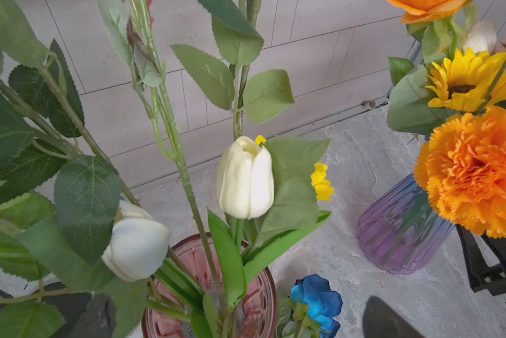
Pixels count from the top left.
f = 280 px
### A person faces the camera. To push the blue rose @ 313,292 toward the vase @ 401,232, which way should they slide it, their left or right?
left

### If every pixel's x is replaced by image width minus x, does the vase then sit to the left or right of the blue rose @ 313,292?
left

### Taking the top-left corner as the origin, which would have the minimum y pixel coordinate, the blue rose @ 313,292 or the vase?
the vase

